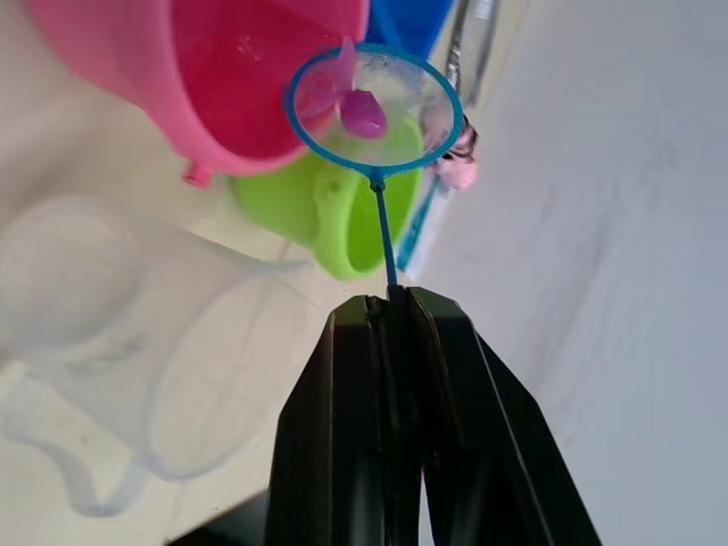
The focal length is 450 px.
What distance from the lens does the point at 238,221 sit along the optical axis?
1.013 feet

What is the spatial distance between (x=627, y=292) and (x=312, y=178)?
0.613 metres

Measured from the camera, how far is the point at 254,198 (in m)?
0.299

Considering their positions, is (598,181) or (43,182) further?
(598,181)

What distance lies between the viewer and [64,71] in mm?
178

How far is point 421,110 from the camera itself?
18.0cm

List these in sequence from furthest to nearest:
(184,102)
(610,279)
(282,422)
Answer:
(610,279) → (184,102) → (282,422)

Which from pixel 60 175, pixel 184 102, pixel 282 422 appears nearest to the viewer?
pixel 282 422

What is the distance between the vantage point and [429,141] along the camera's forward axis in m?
0.175

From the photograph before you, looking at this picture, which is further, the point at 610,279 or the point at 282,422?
the point at 610,279

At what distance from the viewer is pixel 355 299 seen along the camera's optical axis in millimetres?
87

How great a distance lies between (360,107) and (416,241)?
54.4 centimetres

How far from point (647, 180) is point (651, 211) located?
49 mm

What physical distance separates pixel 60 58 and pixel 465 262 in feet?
2.164

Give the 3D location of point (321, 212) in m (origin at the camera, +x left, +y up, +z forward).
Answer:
(0.025, 0.034, 0.264)

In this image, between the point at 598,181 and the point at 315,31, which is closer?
the point at 315,31

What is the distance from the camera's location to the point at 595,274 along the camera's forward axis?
2.294 feet

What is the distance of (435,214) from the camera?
734mm

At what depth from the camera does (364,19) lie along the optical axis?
0.191 meters

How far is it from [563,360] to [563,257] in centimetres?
16.3

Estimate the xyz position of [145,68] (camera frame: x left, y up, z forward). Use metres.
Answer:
(0.067, 0.062, 0.136)

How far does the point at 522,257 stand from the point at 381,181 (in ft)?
2.033

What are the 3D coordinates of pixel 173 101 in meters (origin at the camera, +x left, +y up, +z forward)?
(0.059, 0.052, 0.137)
